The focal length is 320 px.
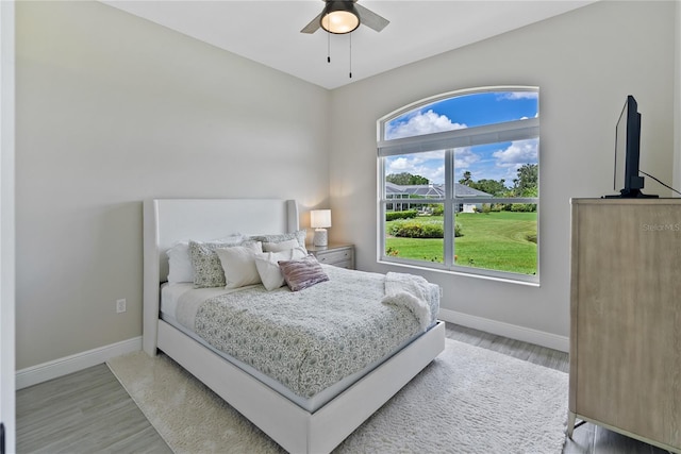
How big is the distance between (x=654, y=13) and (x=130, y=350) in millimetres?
5128

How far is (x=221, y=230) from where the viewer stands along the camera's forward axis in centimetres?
335

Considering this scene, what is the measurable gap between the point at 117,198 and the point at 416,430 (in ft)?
9.65

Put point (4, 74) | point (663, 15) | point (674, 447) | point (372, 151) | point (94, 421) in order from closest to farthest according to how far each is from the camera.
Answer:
point (4, 74), point (674, 447), point (94, 421), point (663, 15), point (372, 151)

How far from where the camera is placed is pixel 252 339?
188cm

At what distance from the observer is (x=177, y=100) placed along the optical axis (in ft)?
10.2

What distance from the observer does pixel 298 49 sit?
3449 mm

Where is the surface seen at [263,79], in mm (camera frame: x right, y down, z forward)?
(-934, -1791, 3836)

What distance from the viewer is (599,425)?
1742mm

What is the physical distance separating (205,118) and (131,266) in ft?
5.37

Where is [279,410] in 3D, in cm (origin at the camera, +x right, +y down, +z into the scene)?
(-33, 98, 168)

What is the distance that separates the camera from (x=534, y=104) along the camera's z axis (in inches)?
123

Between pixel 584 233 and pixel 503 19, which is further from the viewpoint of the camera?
pixel 503 19

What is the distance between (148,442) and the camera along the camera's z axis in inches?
71.2

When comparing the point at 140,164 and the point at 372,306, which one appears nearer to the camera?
the point at 372,306

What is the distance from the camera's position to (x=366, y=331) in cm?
192

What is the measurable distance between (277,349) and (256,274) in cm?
113

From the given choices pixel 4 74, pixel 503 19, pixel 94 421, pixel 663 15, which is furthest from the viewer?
pixel 503 19

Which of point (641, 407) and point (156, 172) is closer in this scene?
point (641, 407)

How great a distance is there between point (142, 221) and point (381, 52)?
3.03 meters

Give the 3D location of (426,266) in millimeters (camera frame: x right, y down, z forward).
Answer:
(1060, 487, 3920)

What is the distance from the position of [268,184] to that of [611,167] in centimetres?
341

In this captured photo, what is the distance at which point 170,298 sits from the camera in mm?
2646
